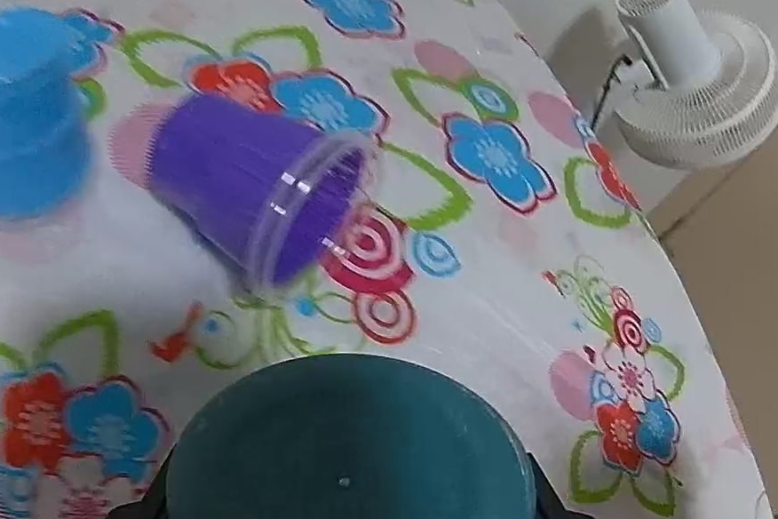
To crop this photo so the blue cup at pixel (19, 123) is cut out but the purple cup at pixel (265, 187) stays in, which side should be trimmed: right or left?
left
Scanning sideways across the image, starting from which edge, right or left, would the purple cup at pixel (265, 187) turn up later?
right
